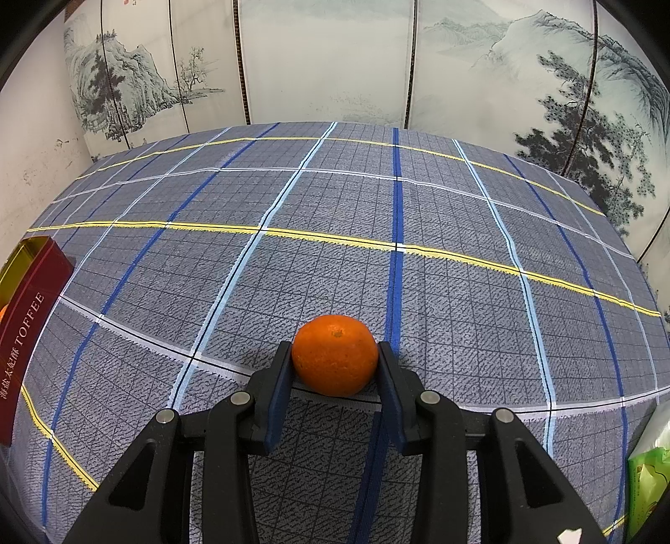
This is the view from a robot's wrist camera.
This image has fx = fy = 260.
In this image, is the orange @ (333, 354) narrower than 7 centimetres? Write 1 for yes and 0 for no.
1
